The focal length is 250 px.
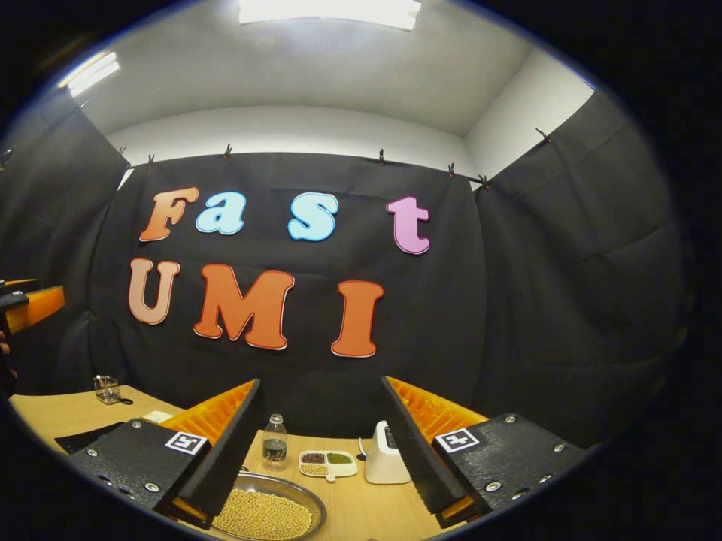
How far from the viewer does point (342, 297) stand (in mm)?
679

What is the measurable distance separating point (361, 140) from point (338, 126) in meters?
0.198

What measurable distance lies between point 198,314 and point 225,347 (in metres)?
0.144

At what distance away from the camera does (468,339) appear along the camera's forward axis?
703 mm

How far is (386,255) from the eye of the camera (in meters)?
0.716

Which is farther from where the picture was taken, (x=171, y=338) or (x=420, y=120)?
(x=420, y=120)

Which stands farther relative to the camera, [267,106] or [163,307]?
[267,106]

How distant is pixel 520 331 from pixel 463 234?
400 mm

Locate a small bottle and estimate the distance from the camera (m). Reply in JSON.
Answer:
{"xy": [274, 443], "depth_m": 0.384}

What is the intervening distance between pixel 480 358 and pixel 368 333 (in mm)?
416

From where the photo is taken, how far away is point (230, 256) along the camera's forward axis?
638 millimetres

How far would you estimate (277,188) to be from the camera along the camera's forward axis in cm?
70.2

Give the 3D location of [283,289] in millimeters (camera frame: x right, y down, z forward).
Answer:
(-214, 61, 645)

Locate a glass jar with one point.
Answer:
[106, 389]

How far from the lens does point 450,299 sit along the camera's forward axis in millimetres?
717

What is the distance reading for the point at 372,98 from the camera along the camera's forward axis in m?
1.183

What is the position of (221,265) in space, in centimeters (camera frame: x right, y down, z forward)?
(-41.1, -1.9, 62.7)

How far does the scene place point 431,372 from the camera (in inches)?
26.64

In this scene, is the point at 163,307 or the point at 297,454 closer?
the point at 297,454
